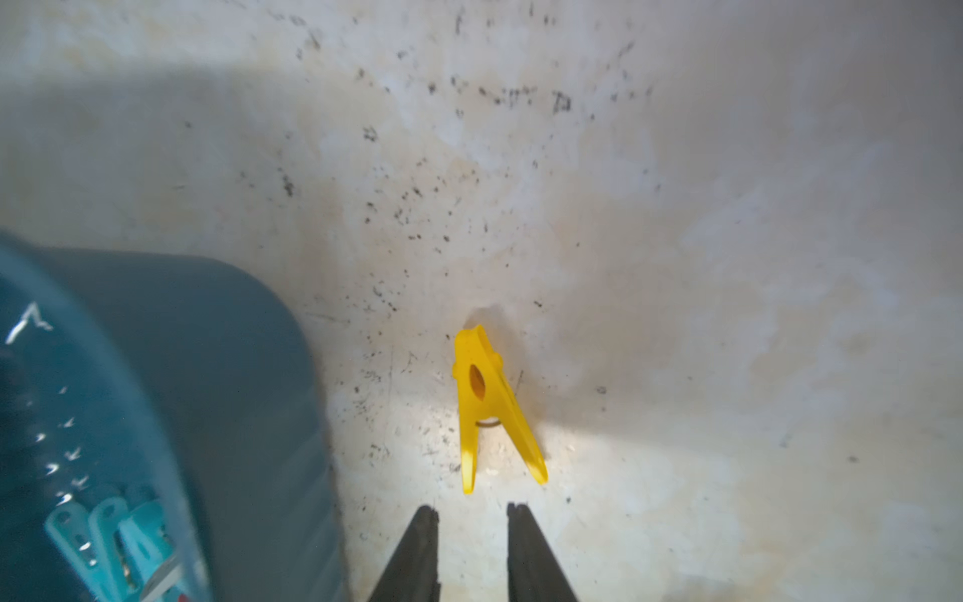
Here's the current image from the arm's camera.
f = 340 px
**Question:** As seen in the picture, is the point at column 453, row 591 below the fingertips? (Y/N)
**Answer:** Y.

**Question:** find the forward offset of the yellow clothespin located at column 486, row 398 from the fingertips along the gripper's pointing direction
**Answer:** Estimated 2.3 cm.

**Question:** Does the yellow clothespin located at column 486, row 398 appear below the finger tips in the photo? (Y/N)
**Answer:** N.

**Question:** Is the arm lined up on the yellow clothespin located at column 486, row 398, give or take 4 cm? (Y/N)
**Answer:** Y

